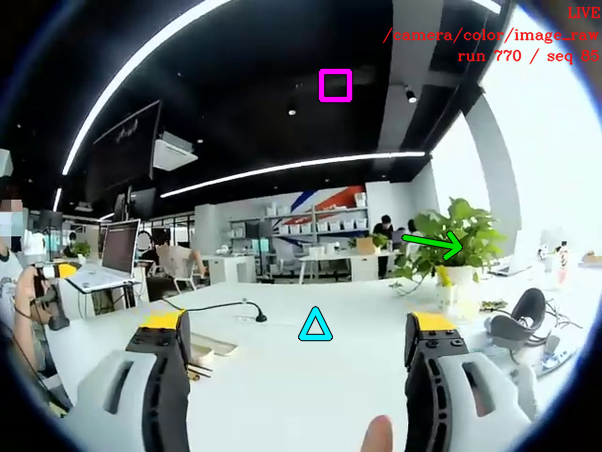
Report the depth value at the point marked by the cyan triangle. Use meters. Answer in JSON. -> {"estimate_m": 0.5}
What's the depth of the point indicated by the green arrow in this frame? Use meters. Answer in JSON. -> {"estimate_m": 0.5}
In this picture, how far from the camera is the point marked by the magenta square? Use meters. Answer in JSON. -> {"estimate_m": 2.1}
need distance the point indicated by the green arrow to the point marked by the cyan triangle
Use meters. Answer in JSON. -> {"estimate_m": 0.5}
